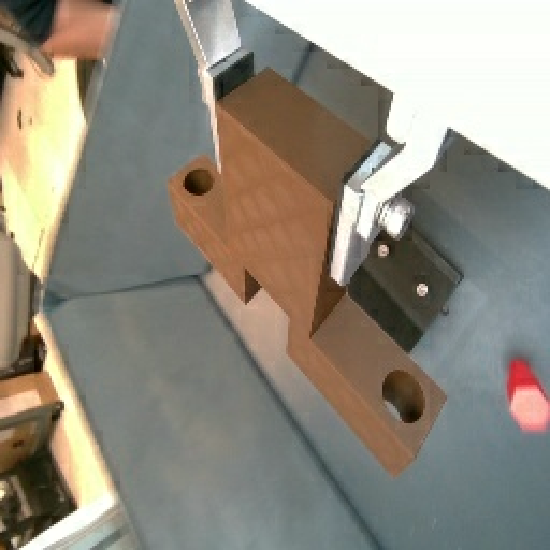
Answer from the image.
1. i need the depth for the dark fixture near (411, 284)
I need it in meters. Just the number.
0.352
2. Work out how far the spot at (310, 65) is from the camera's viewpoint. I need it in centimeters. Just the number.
41.9
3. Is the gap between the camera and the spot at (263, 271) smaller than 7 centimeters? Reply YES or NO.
NO
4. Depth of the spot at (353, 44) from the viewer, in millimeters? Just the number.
77
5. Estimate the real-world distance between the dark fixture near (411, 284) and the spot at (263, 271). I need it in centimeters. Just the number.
24.1
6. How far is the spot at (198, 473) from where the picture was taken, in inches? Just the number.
16.0
